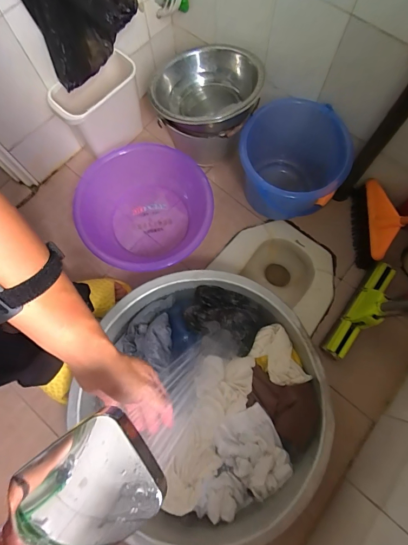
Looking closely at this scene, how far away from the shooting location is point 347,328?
0.96 m

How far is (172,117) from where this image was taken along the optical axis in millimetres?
871

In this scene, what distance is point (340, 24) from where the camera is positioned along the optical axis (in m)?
0.73

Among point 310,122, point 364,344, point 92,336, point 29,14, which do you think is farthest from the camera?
point 364,344

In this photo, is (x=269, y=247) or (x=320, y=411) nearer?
(x=320, y=411)

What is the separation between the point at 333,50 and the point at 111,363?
915mm

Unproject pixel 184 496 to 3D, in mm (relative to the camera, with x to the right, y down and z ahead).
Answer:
(-43, 516, 802)

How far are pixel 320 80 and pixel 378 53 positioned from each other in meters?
0.20

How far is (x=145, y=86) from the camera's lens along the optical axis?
118.0 cm

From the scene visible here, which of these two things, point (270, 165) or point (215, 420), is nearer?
point (215, 420)

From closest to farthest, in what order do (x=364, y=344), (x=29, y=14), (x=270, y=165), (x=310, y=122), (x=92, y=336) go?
1. (x=92, y=336)
2. (x=29, y=14)
3. (x=310, y=122)
4. (x=364, y=344)
5. (x=270, y=165)

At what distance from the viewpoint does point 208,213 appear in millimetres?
1088

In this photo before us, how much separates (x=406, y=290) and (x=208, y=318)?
656 mm

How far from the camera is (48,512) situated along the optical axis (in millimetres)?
380

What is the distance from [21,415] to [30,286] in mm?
866

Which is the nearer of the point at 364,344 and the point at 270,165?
the point at 364,344

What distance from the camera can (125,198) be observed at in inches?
45.36

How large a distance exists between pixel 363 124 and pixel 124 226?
2.705ft

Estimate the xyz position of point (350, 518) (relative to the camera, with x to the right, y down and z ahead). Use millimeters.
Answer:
(336, 556, 774)

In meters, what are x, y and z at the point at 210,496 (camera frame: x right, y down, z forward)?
(0.017, 0.524, 0.811)

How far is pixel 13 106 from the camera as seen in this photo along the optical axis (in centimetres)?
90.5

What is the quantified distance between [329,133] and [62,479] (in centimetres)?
100.7

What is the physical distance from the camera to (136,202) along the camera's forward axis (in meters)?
1.16
